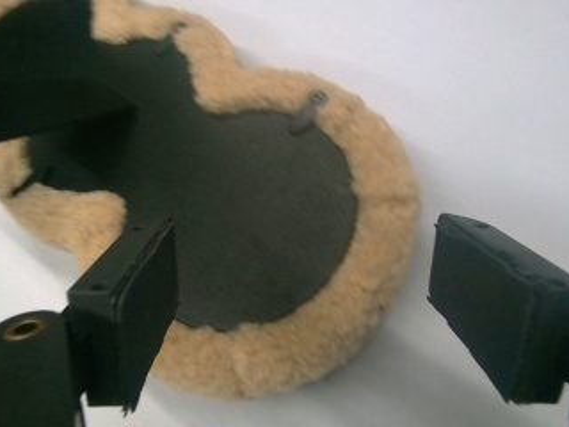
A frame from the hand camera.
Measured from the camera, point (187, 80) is 177 mm away.
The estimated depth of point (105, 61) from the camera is 194 mm.
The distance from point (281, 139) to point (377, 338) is 85 mm.
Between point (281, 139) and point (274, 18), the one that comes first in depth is point (281, 139).
